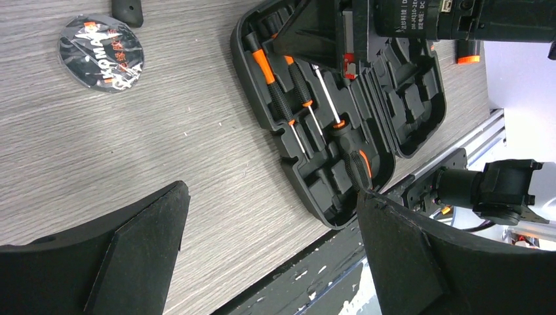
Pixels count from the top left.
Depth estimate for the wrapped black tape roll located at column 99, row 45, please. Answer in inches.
8 in
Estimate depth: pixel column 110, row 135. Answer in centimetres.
22 cm
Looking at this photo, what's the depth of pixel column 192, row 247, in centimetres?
27 cm
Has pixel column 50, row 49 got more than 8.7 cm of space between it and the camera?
yes
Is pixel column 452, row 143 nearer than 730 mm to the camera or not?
yes
